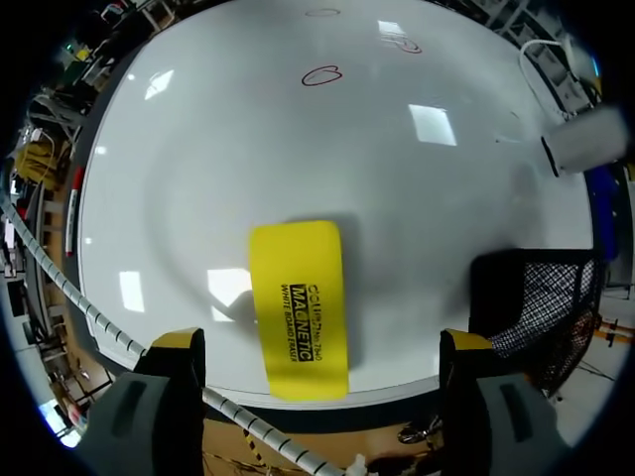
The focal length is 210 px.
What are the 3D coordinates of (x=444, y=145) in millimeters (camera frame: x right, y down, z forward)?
(97, -78, 134)

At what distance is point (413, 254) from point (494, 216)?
90 millimetres

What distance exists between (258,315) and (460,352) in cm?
10.0

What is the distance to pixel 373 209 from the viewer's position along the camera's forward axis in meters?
0.13

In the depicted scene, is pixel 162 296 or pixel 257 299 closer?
pixel 257 299

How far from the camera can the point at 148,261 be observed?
13.4 cm

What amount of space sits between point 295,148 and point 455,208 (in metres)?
0.13

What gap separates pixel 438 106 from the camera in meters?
0.14

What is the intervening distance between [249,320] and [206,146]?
0.454 feet

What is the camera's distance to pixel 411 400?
13.0cm

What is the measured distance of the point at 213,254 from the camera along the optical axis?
0.13 metres

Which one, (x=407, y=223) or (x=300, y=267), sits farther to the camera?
(x=407, y=223)

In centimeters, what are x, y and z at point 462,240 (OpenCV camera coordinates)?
(10.6, -0.2, 13.2)

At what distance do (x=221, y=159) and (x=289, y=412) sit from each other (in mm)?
211

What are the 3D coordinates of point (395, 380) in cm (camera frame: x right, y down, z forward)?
(5.7, 10.7, 13.0)

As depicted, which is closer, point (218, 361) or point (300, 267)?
point (300, 267)

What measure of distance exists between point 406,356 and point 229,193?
175mm

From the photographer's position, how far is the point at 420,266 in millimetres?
132

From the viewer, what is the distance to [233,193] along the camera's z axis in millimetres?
135

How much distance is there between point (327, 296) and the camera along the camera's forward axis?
0.346 feet

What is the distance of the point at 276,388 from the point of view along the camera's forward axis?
4.09 inches
